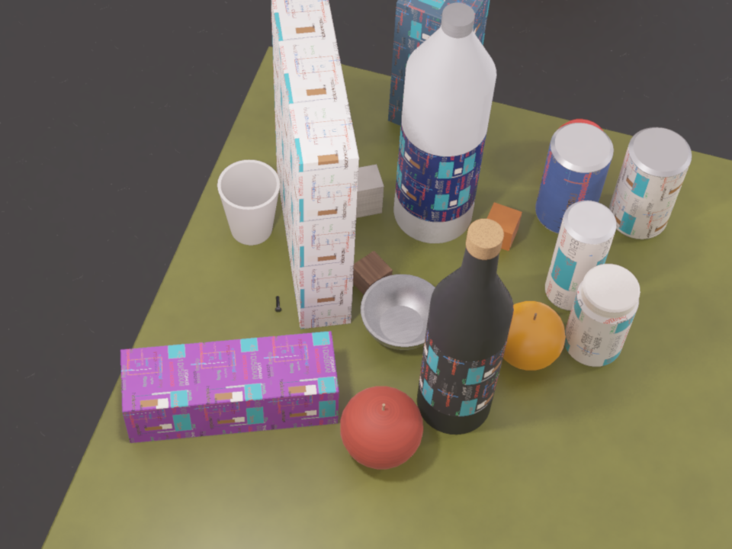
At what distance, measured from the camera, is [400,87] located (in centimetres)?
152.1

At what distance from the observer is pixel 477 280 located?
3.814 feet

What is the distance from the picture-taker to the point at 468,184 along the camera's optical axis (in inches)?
55.69

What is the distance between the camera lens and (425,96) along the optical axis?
1295 millimetres

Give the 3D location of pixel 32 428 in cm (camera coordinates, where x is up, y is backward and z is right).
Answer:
(-26.3, -231.3, -57.1)

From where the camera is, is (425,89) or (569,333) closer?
(425,89)

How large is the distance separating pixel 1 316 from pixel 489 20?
3.897 ft

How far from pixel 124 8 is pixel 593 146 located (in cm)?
167.5

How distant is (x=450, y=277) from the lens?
3.944ft

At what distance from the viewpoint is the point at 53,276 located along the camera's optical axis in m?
2.481

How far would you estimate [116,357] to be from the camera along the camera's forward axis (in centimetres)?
239.4

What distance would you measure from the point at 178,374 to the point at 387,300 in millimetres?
249

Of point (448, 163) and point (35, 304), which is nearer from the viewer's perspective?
point (448, 163)

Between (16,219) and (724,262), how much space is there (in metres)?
1.498

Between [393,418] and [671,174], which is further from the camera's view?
[671,174]

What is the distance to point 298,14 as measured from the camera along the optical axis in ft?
4.200

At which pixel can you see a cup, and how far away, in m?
(249, 192), 1.474 m

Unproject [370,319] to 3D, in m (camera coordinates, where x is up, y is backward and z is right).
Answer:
(-0.047, -1.416, 0.004)
